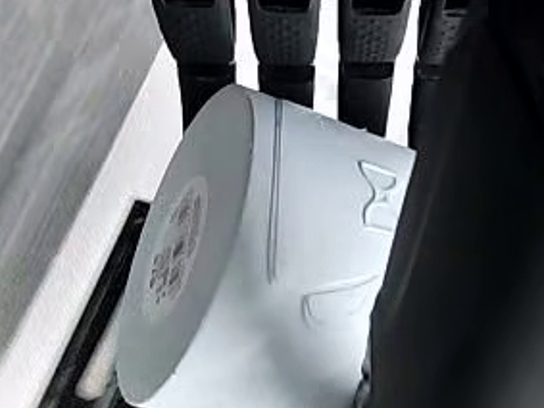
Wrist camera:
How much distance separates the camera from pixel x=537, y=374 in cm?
about 4.9 centimeters

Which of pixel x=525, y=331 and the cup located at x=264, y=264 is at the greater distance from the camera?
the cup located at x=264, y=264

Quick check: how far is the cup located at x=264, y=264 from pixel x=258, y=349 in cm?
about 1.5 centimeters

